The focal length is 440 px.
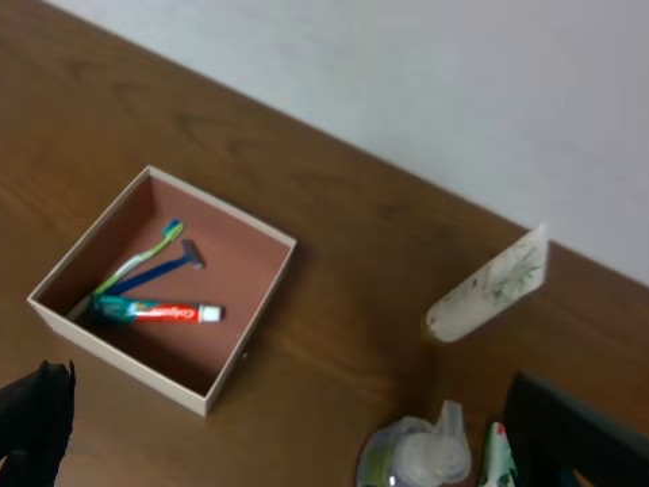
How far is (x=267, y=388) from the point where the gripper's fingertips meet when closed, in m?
0.41

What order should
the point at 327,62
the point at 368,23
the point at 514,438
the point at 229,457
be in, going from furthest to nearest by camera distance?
1. the point at 327,62
2. the point at 368,23
3. the point at 229,457
4. the point at 514,438

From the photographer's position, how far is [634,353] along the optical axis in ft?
2.04

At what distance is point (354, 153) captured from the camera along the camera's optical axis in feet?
2.24

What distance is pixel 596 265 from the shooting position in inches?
26.91

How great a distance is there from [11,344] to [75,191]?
8.01 inches

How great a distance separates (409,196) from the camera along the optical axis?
0.67 metres

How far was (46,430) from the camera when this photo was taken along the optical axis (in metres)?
0.08

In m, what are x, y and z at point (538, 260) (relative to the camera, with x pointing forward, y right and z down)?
(0.390, 0.182, 0.014)

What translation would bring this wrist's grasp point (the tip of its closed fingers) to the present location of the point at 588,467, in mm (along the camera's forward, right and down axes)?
(-21, 50, 1)

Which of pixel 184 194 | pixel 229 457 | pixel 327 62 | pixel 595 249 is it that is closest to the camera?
pixel 229 457

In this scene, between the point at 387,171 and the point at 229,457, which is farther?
the point at 387,171

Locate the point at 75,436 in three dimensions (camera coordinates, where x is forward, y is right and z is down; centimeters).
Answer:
(41.1, -24.6, 19.1)

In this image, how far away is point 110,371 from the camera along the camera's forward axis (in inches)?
17.61

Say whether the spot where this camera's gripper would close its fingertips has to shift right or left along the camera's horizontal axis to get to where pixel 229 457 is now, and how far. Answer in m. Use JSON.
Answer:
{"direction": "left", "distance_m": 0.089}

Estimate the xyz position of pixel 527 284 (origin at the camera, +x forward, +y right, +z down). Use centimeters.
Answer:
(39.5, 17.5, 3.6)

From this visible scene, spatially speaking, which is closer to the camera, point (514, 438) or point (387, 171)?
point (514, 438)

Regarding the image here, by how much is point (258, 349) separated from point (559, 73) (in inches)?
17.73

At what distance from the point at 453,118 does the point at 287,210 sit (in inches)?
9.76

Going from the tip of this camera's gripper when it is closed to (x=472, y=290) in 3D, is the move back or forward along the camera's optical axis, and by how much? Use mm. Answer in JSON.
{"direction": "forward", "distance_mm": 355}

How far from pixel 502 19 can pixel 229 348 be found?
46.1 centimetres

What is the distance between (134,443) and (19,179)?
14.30 inches

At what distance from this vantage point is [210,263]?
1.757 ft

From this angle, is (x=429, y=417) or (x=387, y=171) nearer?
(x=429, y=417)

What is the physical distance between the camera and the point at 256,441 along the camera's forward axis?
452 mm

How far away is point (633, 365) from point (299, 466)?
46.4cm

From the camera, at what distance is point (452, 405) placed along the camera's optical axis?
1.133 feet
